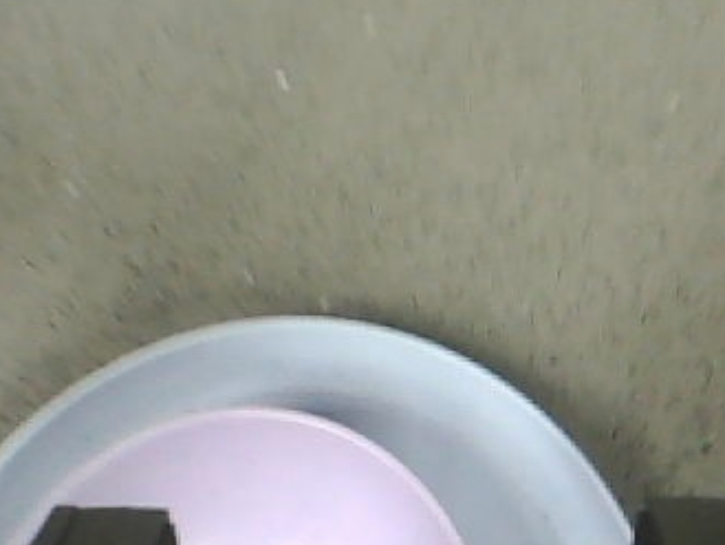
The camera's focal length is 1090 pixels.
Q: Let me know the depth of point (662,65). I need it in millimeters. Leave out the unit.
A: 431
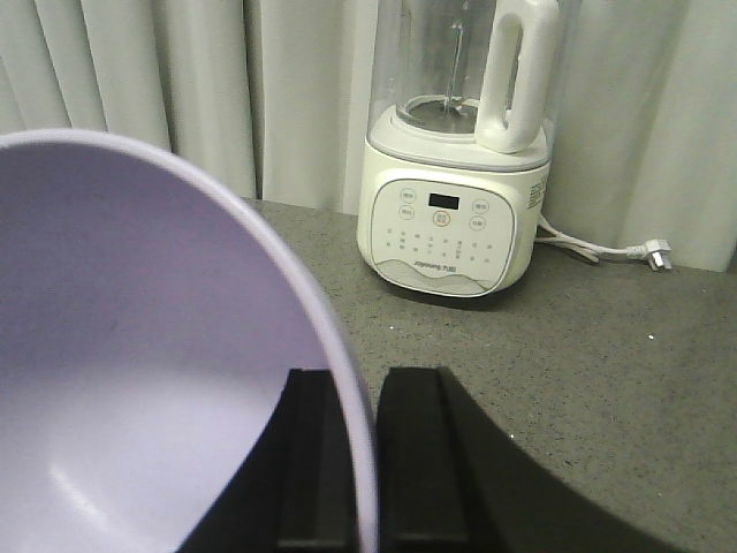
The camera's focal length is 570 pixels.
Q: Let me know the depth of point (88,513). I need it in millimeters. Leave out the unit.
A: 155
